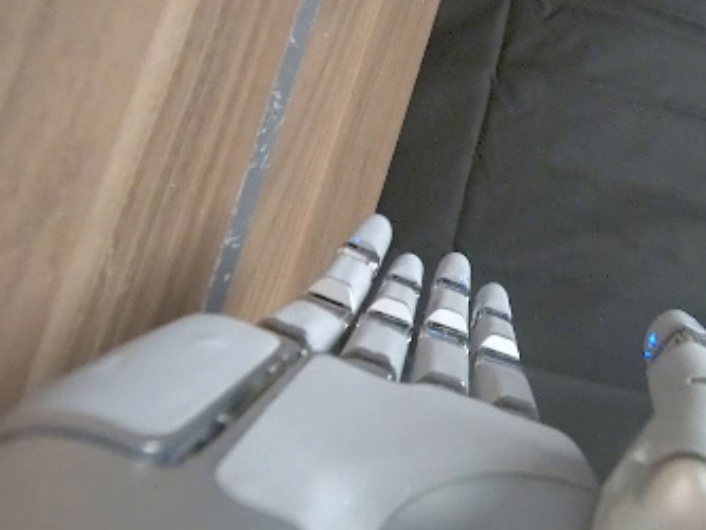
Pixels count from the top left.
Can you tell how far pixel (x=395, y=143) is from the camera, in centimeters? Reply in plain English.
Pixel (x=395, y=143) has a depth from the camera of 47.6 cm.
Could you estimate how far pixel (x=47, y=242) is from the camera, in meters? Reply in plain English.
Pixel (x=47, y=242) appears at a camera distance of 0.161 m.
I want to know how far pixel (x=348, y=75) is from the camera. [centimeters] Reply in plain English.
Looking through the camera, pixel (x=348, y=75) is about 32.4 cm away.
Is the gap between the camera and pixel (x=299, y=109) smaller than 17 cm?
No.
